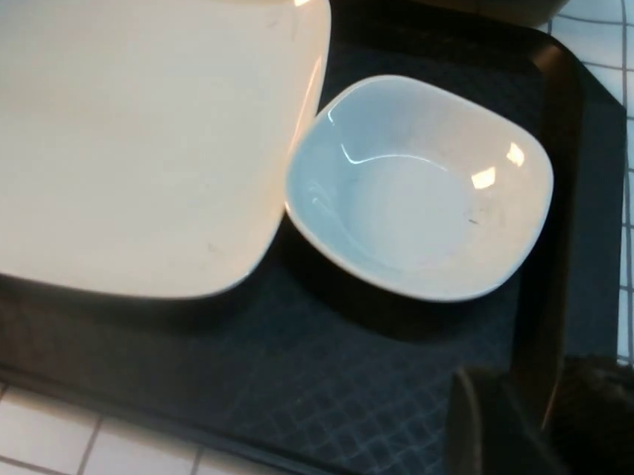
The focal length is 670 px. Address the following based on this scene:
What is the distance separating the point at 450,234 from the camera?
1.227 feet

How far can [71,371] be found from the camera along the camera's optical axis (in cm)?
32.0

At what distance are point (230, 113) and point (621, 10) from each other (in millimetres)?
288

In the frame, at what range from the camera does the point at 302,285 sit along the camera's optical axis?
13.87 inches

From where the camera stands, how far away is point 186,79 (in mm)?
408

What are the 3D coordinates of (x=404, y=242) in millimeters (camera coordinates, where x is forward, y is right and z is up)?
(370, 47, -3)

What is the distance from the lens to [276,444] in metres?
0.312

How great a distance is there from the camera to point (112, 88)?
0.401m

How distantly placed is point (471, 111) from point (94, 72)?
22.4 cm

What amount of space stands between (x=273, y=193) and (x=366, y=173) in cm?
5.9

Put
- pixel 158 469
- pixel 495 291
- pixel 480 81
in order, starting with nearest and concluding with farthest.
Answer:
pixel 158 469
pixel 495 291
pixel 480 81

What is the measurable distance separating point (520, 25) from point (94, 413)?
0.361 meters

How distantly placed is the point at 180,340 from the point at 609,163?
0.250 metres

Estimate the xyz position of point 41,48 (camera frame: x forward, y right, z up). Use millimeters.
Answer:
(412, -170, 117)

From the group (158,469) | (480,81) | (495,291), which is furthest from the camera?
(480,81)

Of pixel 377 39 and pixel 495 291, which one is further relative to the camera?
pixel 377 39

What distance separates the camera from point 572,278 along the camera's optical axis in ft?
1.124

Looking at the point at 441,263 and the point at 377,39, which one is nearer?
the point at 441,263

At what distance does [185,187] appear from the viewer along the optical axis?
371 mm

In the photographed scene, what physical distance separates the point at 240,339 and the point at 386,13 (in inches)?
9.61

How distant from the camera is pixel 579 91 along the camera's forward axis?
1.342 ft

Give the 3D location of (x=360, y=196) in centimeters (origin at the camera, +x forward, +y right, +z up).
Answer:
(38.2, 2.4, 2.3)
